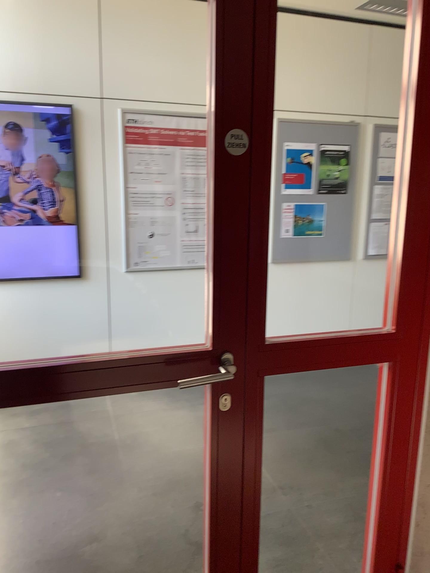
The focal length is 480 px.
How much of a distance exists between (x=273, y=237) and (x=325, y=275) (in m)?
0.64

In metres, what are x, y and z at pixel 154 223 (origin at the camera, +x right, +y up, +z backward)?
(-0.49, 0.49, -3.81)

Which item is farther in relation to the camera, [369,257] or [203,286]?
[369,257]

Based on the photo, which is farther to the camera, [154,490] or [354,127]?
[354,127]

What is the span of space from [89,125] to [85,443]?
2.22 m

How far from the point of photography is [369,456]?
8.56ft

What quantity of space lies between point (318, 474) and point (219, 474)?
147 centimetres

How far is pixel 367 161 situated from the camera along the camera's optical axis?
14.2 feet

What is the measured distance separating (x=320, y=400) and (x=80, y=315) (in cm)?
193

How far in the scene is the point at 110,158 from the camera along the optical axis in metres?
3.60

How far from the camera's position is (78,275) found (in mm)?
3703

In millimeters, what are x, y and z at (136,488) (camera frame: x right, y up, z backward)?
(-403, -1034, -2438)

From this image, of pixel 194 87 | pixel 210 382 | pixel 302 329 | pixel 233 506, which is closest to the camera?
pixel 210 382

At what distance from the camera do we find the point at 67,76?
11.2ft

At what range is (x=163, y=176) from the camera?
12.4 feet

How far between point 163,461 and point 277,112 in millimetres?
2867

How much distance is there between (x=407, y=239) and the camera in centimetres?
133

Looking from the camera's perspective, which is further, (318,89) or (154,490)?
(318,89)

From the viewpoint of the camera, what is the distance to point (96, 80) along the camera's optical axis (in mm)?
3479

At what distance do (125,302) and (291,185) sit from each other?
5.60ft

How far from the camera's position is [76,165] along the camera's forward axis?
11.6 feet

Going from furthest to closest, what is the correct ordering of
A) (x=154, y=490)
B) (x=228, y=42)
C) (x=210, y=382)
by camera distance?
(x=154, y=490) > (x=210, y=382) > (x=228, y=42)

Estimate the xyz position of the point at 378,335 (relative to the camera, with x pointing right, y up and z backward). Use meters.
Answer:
(0.46, -0.15, -1.37)
